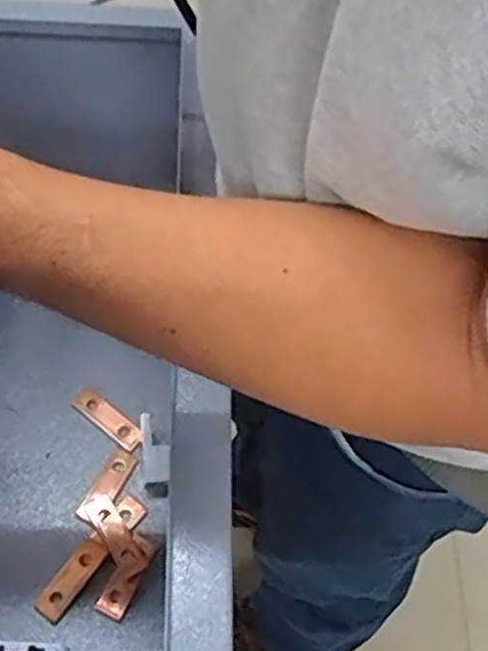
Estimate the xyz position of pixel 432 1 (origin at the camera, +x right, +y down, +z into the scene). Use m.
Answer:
(0.042, -0.073, 0.192)

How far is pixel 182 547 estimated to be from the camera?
1.322 ft

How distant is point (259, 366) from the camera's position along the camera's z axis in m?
0.291

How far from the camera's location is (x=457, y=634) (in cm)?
118.7

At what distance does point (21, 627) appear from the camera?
50.2 centimetres

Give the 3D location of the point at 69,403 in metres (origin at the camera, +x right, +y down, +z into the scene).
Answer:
(-0.135, 0.061, 0.587)

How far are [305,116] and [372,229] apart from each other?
0.049m

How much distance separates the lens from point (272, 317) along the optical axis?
283 millimetres

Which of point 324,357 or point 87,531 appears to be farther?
point 87,531

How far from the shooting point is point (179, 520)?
410 mm

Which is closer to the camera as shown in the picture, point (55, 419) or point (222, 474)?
point (222, 474)

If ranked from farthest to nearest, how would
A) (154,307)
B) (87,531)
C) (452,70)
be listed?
(87,531)
(154,307)
(452,70)

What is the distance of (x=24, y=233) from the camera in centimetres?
26.9

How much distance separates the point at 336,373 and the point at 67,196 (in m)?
0.115

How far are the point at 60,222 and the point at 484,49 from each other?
147 millimetres

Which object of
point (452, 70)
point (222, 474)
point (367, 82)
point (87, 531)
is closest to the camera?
point (452, 70)

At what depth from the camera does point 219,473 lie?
0.422 metres

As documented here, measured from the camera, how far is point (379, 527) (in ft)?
1.853

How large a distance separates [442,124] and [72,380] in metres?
0.445

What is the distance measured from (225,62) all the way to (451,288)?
0.125 metres

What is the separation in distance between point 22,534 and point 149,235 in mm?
339

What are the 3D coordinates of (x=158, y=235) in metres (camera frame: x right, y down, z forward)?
(-0.031, -0.031, 0.278)
